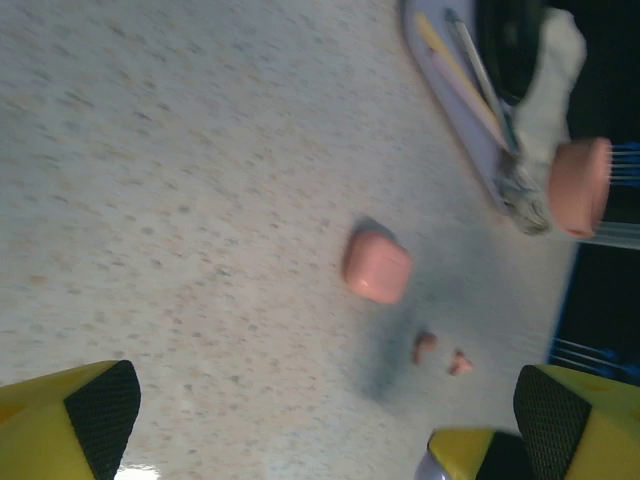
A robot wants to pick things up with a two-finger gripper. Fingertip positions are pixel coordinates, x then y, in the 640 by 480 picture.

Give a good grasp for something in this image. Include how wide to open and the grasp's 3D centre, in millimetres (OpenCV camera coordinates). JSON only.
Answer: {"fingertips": [[356, 311], [385, 226]], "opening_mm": 65, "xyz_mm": [37, 21, 278]}

